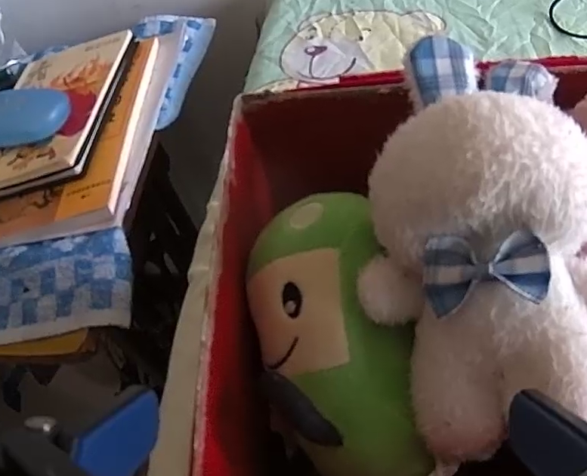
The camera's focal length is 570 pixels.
> Please give distance of the white rabbit located at <486, 239> from the red box located at <238, 177>. Answer in centimeters.
around 12.1 centimeters
> Looking at this photo, what's the depth of the red box located at <238, 177>? Answer in centimeters.
around 24.7 centimeters
> Looking at this photo, is the surface at <195, 13> or the white rabbit located at <486, 239> farther from where the picture was taken?
the surface at <195, 13>
> What's the depth of the surface at <324, 6> in this frame? Answer in centimeters.
around 55.5 centimeters
> Between the surface at <293, 447> and the surface at <62, 87>, which is further from where the shot was taken?
the surface at <62, 87>
> Compute the depth of the surface at <447, 417> in camera coordinates. Answer in centimeters.
around 17.4 centimeters
> I want to know how far the surface at <50, 110> is from the camera. Answer in centimeters.
around 46.9 centimeters
> How far back from the lens is the surface at <231, 371>? Answer in centimeters.
around 20.3 centimeters
